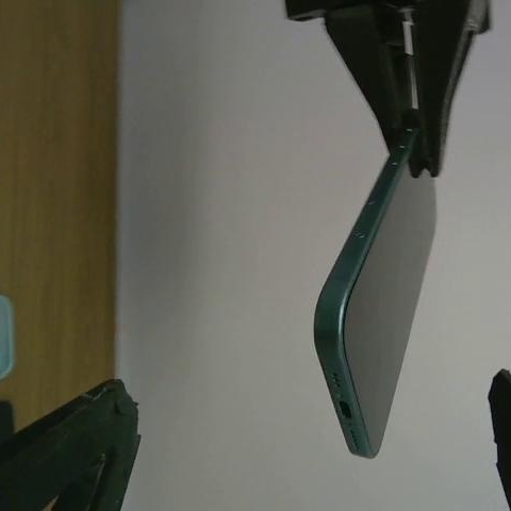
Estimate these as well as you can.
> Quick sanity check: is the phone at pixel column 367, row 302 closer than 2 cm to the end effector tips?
no
